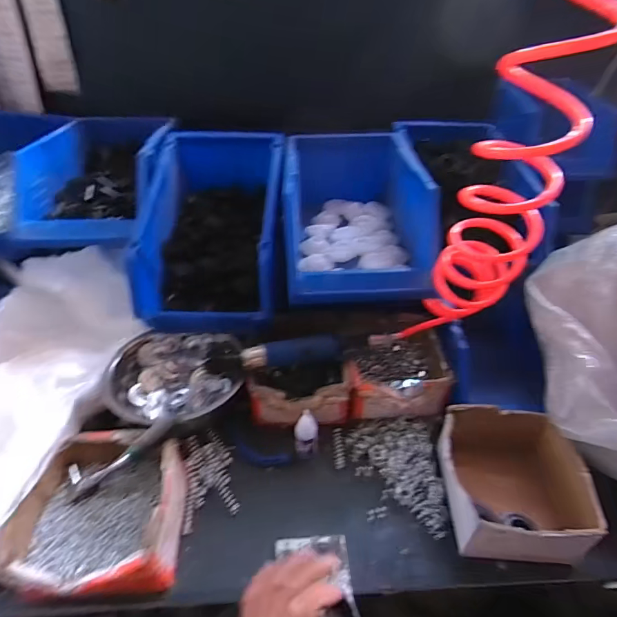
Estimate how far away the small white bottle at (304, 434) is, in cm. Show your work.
Endpoints: (306, 410), (306, 458)
True span ~ 6.3 cm
Span in the image = 458 - 410 = 48 px
Focal length ~ 410 px
Distance from the camera = focal length * true span / span in the image = 410 * 6.3 / 48 = 53.8 cm
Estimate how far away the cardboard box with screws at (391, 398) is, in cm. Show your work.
Endpoints: (344, 374), (452, 374)
True span ~ 16.4 cm
Span in the image = 452 - 344 = 108 px
Distance from the camera = focal length * true span / span in the image = 410 * 16.4 / 108 = 62.3 cm
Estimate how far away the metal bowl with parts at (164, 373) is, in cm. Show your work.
Endpoints: (102, 381), (243, 381)
True span ~ 20.2 cm
Span in the image = 243 - 102 = 141 px
Distance from the camera = focal length * true span / span in the image = 410 * 20.2 / 141 = 58.7 cm
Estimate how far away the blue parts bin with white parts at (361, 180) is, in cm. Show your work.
Endpoints: (361, 134), (361, 301)
True span ~ 26.6 cm
Span in the image = 301 - 134 = 167 px
Distance from the camera = focal length * true span / span in the image = 410 * 26.6 / 167 = 65.3 cm
